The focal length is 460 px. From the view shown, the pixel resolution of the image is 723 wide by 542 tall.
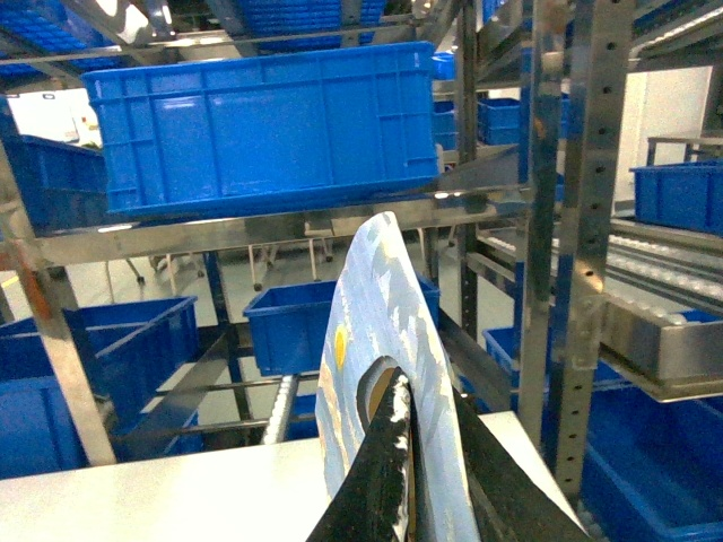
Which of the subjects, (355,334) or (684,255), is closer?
(355,334)

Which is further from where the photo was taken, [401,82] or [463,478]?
[401,82]

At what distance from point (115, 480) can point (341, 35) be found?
908 millimetres

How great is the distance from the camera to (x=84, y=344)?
608 mm

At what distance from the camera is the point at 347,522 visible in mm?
60

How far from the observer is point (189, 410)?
1.005 metres

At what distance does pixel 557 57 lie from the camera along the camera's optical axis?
1.698ft

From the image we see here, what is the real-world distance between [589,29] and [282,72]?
36.4 cm

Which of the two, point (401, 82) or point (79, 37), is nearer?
point (401, 82)

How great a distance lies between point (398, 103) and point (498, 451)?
52.2cm

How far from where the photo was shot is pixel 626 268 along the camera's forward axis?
0.925 meters

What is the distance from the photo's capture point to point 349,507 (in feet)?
0.205

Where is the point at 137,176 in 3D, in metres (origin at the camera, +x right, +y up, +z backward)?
(-0.273, 0.118, -0.520)

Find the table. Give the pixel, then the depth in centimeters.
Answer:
(171, 497), 58.4 centimeters

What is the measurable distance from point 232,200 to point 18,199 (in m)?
0.242

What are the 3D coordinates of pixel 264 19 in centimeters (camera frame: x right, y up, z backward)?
(-21.1, 50.1, -87.0)

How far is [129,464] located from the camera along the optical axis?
64.2 cm

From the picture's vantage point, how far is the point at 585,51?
54.6cm
